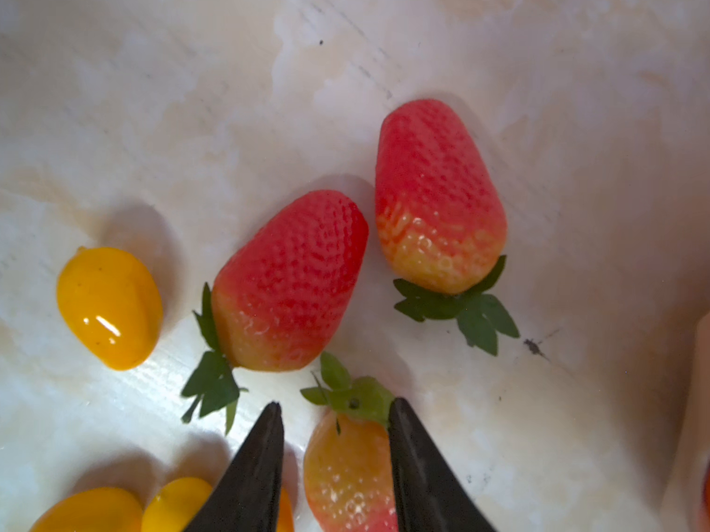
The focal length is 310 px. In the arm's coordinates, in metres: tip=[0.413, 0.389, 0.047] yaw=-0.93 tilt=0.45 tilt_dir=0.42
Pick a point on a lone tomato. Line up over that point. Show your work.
Lone tomato: pixel (110, 306)
Where the gripper would land: (332, 380)
Offset right in the image ≈ -0.070 m
Offset up in the image ≈ 0.032 m
Image right, in the arm's axes = (cos(yaw), sin(yaw)) = (cos(-0.93), sin(-0.93)) = (0.598, -0.802)
Image up, in the arm's axes = (-sin(yaw), cos(yaw)) = (0.802, 0.598)
Move = offset right * image right + offset up * image up = -0.070 * (0.598, -0.802) + 0.032 * (0.802, 0.598) = (-0.016, 0.075) m
Goal = tip + move = (0.413, 0.389) + (-0.016, 0.075) = (0.397, 0.464) m
Length of the move = sqrt((-0.016)^2 + 0.075^2) = 0.077 m
Lined up to begin with (within 0.02 m)? 0.077 >= 0.02, so no
